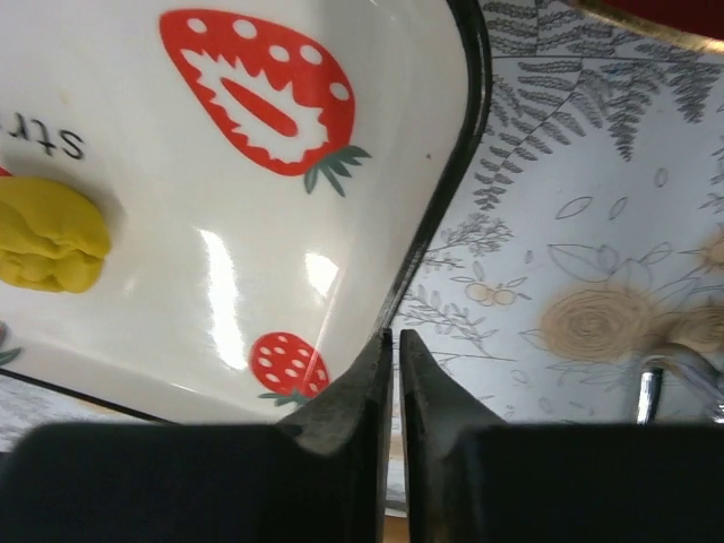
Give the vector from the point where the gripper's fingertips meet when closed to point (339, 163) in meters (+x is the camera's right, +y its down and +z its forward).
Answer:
(-0.017, -0.055, 0.010)

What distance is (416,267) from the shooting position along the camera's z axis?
0.183m

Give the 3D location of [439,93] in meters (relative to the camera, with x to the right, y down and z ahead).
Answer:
(0.022, -0.050, 0.136)

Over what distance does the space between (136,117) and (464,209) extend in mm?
112

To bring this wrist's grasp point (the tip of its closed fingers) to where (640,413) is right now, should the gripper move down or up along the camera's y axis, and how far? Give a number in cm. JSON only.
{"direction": "down", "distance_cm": 4.1}

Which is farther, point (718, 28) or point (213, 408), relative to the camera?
point (213, 408)

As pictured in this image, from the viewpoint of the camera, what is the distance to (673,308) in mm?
171

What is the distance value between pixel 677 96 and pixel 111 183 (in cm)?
18.8

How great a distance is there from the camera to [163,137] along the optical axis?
0.550 ft

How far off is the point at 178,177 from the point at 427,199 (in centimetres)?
8.8

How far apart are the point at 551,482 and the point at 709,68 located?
0.434ft

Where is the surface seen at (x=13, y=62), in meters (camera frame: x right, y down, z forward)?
(-0.109, -0.066, 0.162)

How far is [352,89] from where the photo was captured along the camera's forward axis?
142 mm

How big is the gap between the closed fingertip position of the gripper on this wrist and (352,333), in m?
0.069

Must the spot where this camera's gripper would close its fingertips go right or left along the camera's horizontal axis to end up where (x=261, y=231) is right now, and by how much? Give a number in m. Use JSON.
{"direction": "left", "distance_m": 0.047}

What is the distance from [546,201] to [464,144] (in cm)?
3.4

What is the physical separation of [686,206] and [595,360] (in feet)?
0.256

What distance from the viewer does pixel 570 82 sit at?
129 mm

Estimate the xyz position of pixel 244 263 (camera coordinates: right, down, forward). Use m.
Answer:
(-0.046, -0.003, 0.199)

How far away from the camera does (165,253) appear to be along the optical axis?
0.675ft

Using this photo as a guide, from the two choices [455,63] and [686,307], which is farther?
[686,307]

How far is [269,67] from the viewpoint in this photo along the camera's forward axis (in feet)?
0.470

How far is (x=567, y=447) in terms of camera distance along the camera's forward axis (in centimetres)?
3.3

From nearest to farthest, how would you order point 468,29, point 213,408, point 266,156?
point 468,29
point 266,156
point 213,408

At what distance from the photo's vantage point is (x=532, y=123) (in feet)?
0.456

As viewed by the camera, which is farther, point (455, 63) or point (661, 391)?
point (661, 391)

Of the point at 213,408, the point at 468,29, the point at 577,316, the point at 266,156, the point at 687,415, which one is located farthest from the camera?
the point at 213,408
